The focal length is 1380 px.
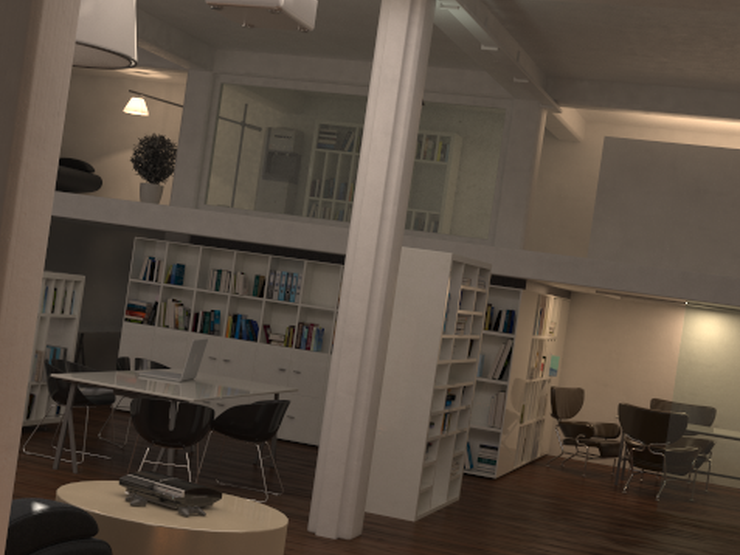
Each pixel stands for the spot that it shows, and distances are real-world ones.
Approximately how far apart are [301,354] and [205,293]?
181cm

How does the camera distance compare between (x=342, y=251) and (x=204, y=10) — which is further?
(x=342, y=251)

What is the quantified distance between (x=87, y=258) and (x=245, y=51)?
6.60 meters

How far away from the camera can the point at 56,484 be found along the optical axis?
12816 mm

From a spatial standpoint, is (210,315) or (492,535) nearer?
(492,535)

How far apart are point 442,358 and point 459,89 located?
5506 mm

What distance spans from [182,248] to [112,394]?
196 inches

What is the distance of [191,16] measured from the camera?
17.3 m

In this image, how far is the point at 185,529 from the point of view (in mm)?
8727

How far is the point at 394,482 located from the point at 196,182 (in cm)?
733

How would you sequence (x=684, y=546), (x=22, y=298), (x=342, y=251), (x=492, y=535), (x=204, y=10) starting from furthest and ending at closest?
(x=342, y=251), (x=204, y=10), (x=684, y=546), (x=492, y=535), (x=22, y=298)

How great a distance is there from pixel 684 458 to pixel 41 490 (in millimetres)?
8357

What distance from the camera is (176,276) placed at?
1924 cm

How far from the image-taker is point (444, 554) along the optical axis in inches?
482

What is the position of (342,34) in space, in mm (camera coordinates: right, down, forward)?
(-355, -3036, 17231)

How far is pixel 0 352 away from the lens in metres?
6.20

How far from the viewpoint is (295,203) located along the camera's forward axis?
19427mm

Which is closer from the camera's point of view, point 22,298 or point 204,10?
point 22,298

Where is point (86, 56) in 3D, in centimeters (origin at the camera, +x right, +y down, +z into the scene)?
(-208, -162, 999)

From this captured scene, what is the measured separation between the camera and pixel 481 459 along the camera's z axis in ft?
59.7

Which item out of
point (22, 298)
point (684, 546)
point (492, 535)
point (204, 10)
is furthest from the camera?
point (204, 10)

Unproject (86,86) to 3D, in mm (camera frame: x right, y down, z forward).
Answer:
(-5138, -3467, 24655)

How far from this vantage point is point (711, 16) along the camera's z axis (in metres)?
13.6
